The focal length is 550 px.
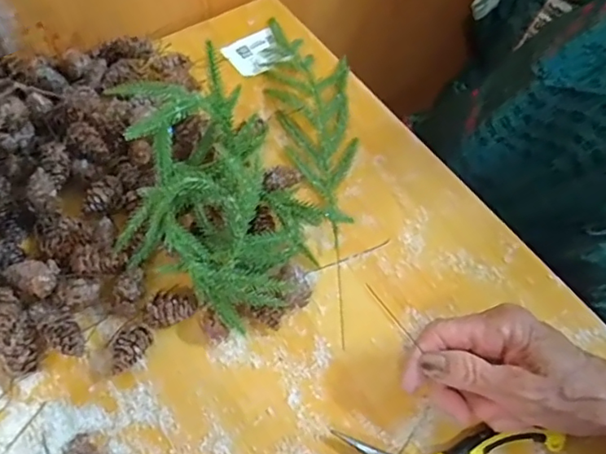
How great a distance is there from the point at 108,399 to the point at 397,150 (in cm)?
30.3

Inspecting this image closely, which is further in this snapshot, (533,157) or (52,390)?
(533,157)

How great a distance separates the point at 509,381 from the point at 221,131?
0.841 ft

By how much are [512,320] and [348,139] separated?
217 millimetres

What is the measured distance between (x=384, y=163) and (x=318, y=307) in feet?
0.490

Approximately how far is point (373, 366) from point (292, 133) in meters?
0.210

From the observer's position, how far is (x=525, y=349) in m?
0.324

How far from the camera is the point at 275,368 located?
37.6 cm

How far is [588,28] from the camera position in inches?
17.16

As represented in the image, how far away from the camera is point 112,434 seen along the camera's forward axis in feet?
1.137

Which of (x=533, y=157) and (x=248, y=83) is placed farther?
(x=533, y=157)

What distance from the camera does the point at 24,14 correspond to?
1.504ft

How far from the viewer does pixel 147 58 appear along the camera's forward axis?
1.674 ft

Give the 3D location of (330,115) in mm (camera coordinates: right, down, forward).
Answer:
(24, -98, 481)

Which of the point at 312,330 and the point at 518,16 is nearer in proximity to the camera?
the point at 312,330

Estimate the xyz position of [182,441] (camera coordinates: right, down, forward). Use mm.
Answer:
(-77, 136, 348)

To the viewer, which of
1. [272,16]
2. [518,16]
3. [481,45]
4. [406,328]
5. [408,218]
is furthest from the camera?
[481,45]

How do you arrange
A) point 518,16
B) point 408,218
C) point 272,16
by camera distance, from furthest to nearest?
point 518,16
point 272,16
point 408,218

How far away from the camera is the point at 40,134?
0.439 m

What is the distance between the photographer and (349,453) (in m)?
0.350

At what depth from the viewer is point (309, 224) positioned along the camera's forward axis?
1.424ft

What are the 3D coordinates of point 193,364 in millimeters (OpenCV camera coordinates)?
(-75, 94, 374)

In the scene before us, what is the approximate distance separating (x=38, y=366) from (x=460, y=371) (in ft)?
0.897
